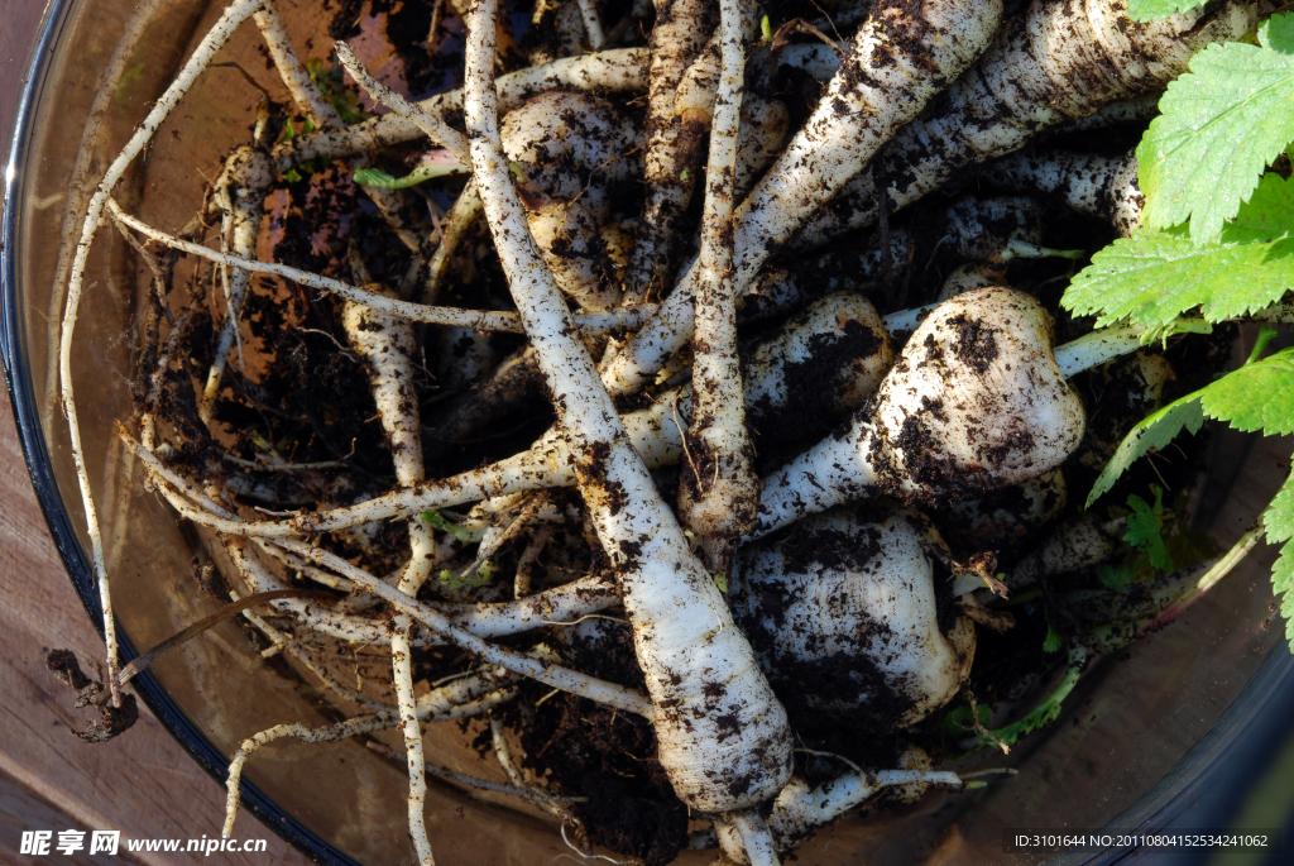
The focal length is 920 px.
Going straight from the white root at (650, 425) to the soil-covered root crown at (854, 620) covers 85 mm.
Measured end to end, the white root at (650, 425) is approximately 218 mm.
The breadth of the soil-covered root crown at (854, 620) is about 67 mm.
